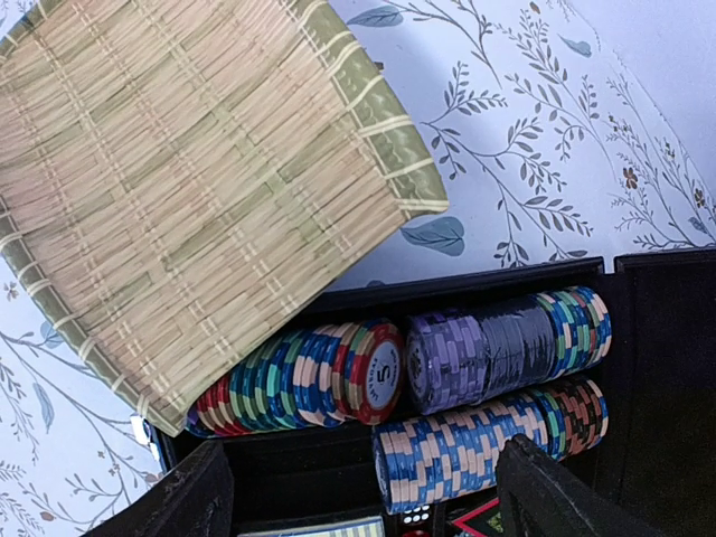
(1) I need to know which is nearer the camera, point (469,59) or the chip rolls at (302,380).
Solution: The chip rolls at (302,380) sit closer.
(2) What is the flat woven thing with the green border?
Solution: It is a woven straw-like mat.
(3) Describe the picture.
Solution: A woven mat partly covers a black case of colorful poker chips on a white cloth with a leafy pattern, with dark gripper fingers at the bottom edge.
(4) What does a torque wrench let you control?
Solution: How tightly a bolt is turned
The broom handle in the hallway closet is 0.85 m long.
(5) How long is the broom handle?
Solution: 0.85 m
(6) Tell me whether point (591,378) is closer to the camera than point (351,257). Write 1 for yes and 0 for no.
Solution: 0
